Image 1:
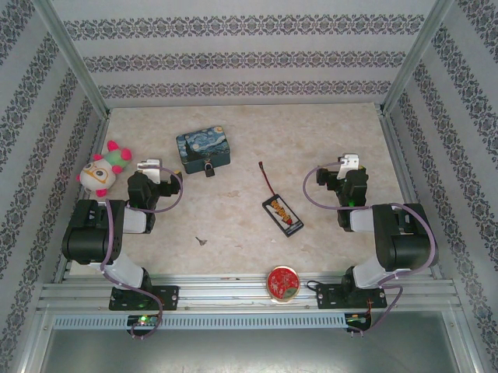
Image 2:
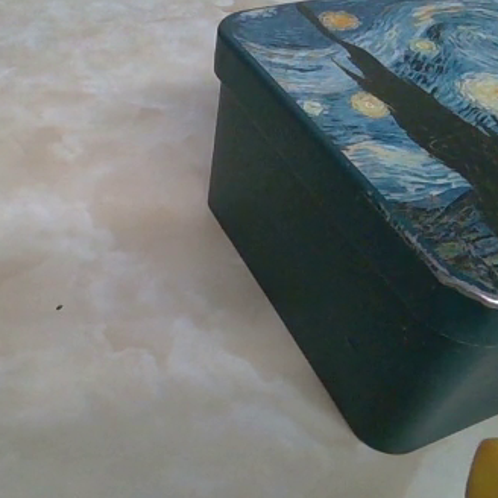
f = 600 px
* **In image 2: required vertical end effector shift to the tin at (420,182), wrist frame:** Up: 0.024 m.
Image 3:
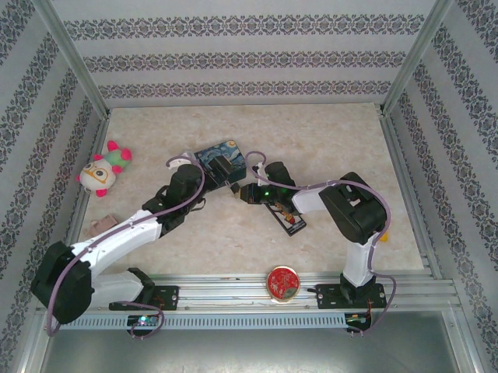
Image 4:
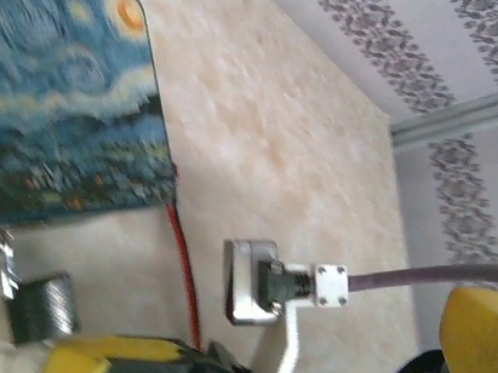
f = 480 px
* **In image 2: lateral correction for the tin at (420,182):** Right.
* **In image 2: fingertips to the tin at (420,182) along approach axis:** 0.064 m.
